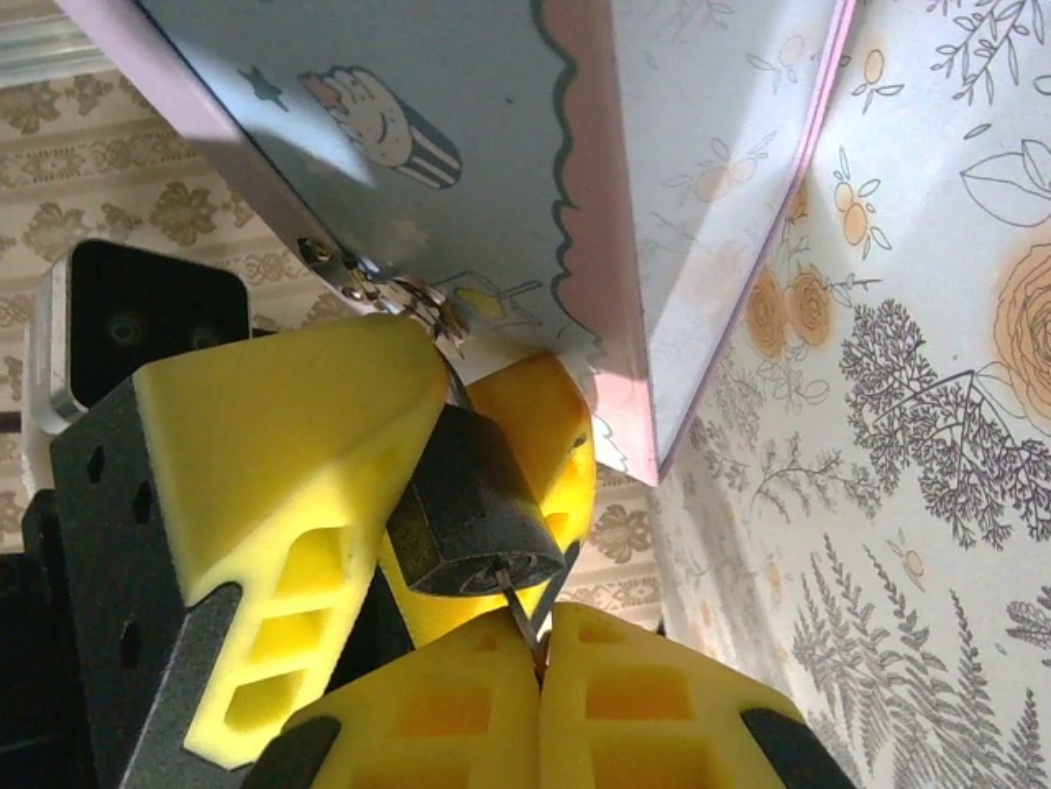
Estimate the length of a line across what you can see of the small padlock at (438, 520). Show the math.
True size ≈ 2.1 cm
Edges: (392, 543), (524, 479)
Size in the image = √((524 - 392)² + (543 - 479)²) = 147 px
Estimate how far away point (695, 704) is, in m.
0.065
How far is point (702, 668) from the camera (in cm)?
7.1
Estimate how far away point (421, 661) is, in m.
0.074
